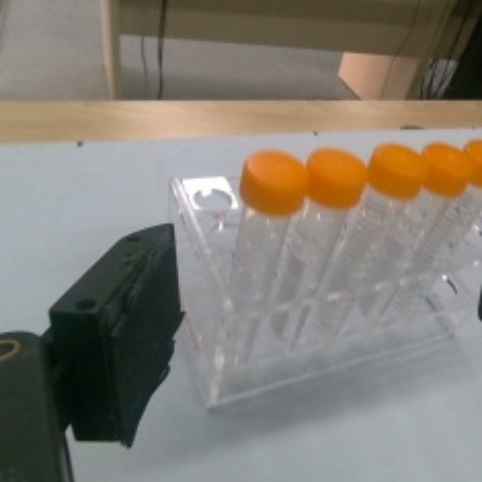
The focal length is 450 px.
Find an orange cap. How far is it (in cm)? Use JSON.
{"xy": [273, 171], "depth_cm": 13.7}
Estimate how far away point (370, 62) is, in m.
1.999
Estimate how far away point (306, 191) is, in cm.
14.4
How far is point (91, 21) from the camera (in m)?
2.254
